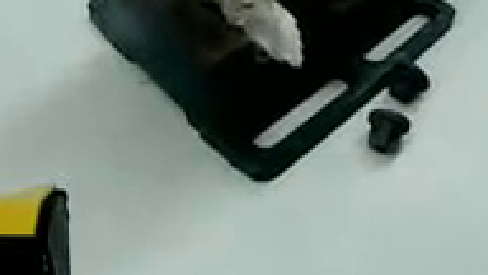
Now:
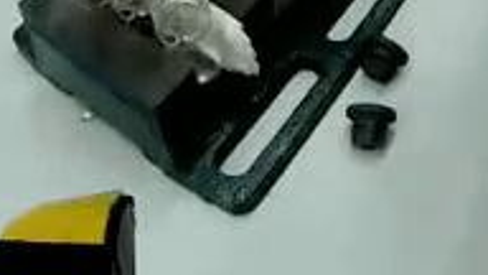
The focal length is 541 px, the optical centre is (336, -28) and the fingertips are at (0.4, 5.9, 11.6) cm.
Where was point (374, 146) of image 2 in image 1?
[387, 149]
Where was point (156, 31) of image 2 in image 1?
[224, 13]
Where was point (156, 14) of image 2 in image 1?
out of view
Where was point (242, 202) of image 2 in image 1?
[264, 172]
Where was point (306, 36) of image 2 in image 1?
[345, 52]
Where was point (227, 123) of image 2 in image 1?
[266, 105]
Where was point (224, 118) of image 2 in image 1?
[264, 100]
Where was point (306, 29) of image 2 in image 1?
[346, 46]
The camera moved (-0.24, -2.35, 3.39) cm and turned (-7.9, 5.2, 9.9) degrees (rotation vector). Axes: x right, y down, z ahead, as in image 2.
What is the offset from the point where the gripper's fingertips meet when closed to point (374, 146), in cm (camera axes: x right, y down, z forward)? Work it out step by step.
In image 1: (387, 149)
Lens distortion: small
Without the rotation = (387, 149) rotated by (7.9, -5.2, -9.9) degrees = (359, 62)
Shift in y = 62 - 146 = -84 px
Pixels from centre = 62 - (-28) = 90 px
Depth = (focal length * move down - pixels from centre * move ahead) / shift = (541 * (-2.35) - 90 * 3.39) / (-84) = (-1271.35 - 305.1) / (-84) = -1576.45 / (-84) = 18.8 cm
Right of the camera ≈ 1.4 cm
Down from the camera ≈ 6.3 cm
From the fingertips = (right, down, depth) - fingertips = (1.4, 6.3, 18.8) - (0.4, 5.9, 11.6) = (1.0, 0.4, 7.2) cm
Between the fingers? no
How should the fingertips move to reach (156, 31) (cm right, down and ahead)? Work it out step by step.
In image 1: (224, 13)
Lens distortion: small
Without the rotation = (224, 13) rotated by (7.9, -5.2, -9.9) degrees = (175, -38)
Shift in y = -38 - 31 = -69 px
Pixels from centre = -38 - (-28) = -10 px
Depth = (focal length * move down - pixels from centre * move ahead) / shift = (541 * (-2.35) - (-10) * 3.39) / (-69) = (-1271.35 - (-33.9)) / (-69) = -1237.45 / (-69) = 17.9 cm
Right of the camera ≈ -6.3 cm
Down from the camera ≈ 2.1 cm
From the fingertips = (right, down, depth) - fingertips = (-6.3, 2.1, 17.9) - (0.4, 5.9, 11.6) = (-6.7, -3.8, 6.3) cm
Between the fingers? no
